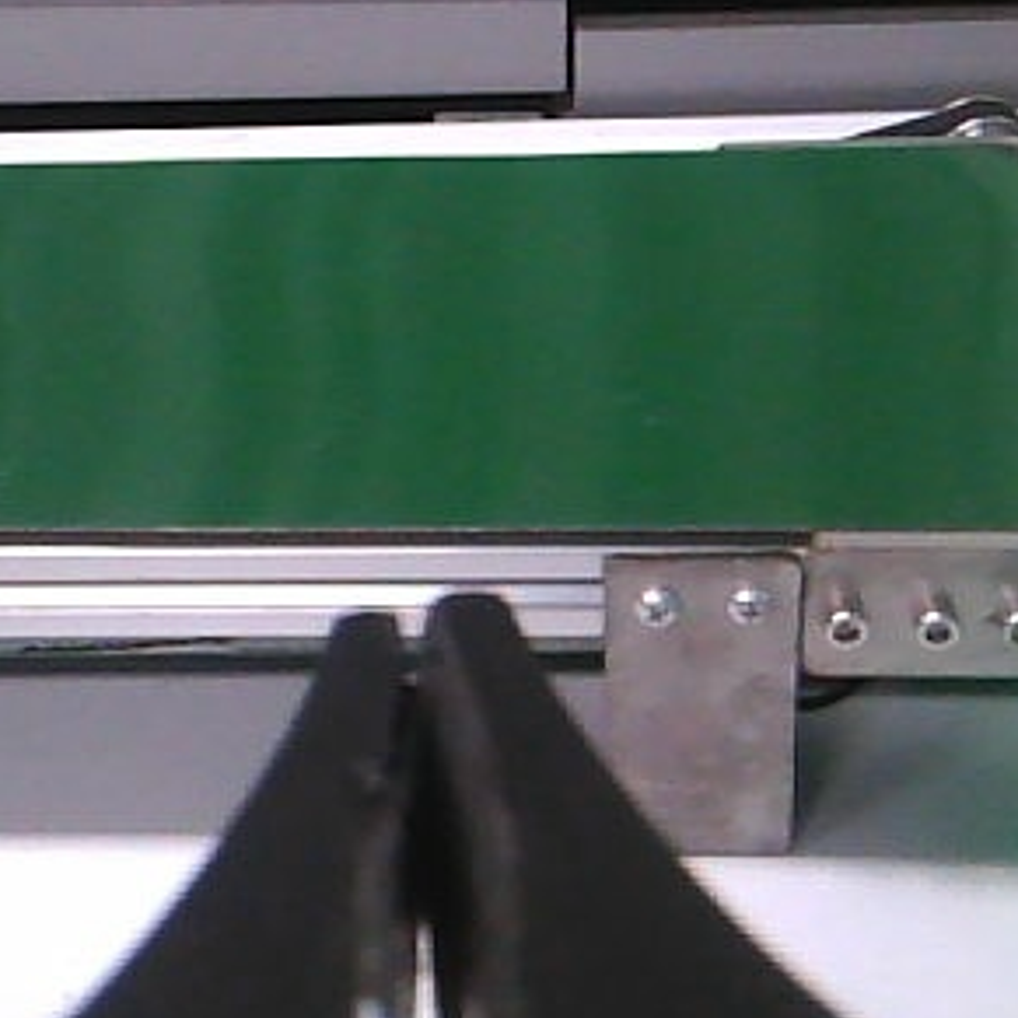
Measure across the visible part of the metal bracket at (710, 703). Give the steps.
Real size ≈ 3.3 cm
Endpoints: (606, 703), (795, 703)
Size in pixels = 795 - 606 = 189 px
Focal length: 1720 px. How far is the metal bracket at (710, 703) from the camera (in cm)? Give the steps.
Depth = focal length × real size / size in pixels = 1720 × 3.3 / 189 = 30.0 cm
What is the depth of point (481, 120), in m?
0.618
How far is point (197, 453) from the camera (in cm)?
32.0
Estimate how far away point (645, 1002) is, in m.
0.069
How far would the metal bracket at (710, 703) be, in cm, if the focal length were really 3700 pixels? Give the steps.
Depth = focal length × real size / size in pixels = 3700 × 3.3 / 189 = 64.6 cm
